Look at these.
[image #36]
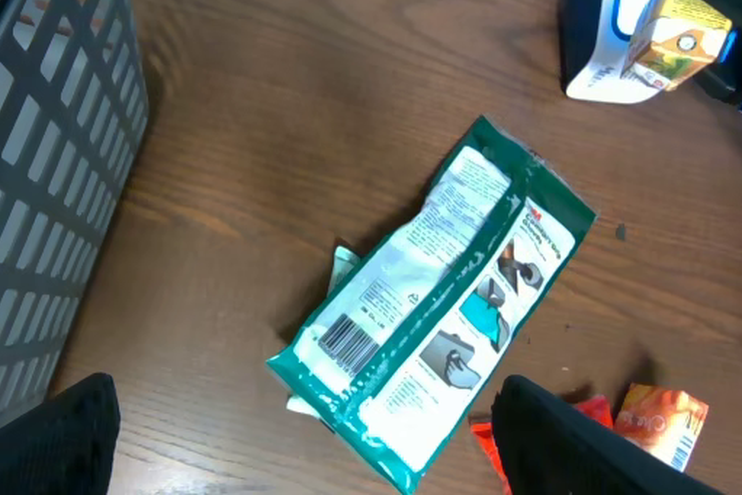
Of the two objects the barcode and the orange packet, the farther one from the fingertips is the orange packet.
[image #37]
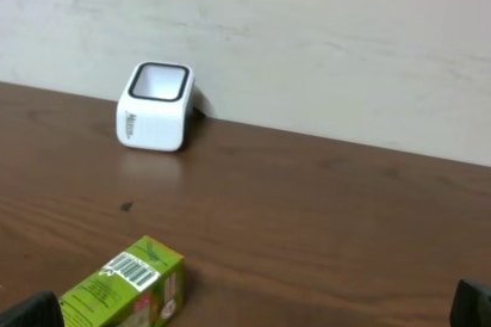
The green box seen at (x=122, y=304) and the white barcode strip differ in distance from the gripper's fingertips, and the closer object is the green box.
